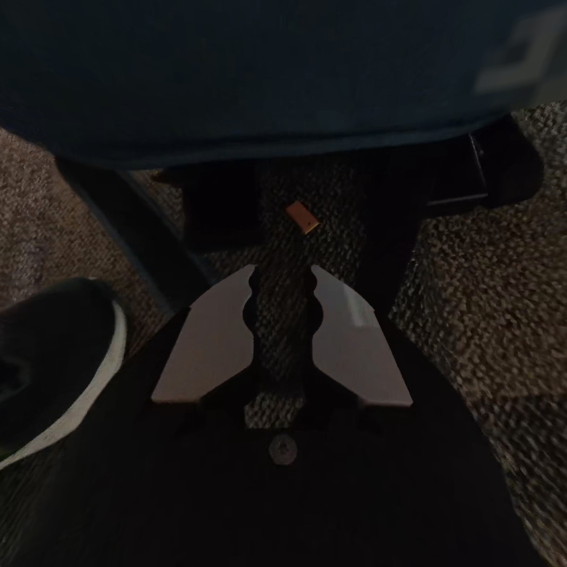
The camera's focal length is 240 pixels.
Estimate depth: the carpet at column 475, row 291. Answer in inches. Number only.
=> 8.1
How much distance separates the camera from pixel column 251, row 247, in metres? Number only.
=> 0.243
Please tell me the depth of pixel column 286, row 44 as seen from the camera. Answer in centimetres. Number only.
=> 11.7
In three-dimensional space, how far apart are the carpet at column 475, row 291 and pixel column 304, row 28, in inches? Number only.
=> 8.7
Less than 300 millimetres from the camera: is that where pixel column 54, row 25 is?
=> yes
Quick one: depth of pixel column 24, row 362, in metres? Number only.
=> 0.202
